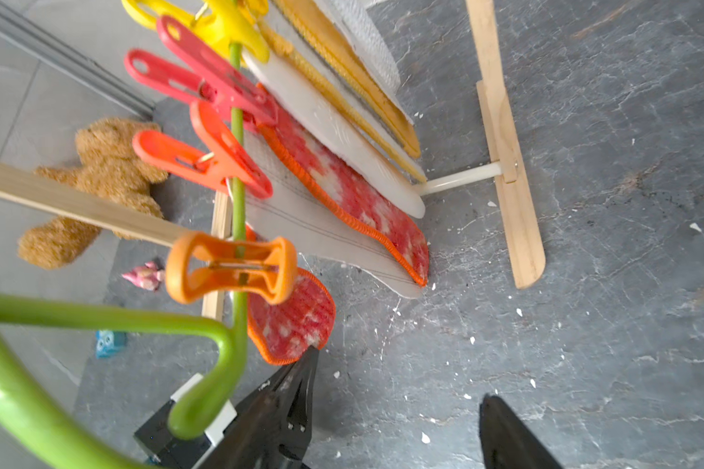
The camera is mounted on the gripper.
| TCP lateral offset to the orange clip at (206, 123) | left 69 mm |
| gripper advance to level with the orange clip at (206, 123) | 62 mm |
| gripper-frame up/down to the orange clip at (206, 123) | up 67 mm |
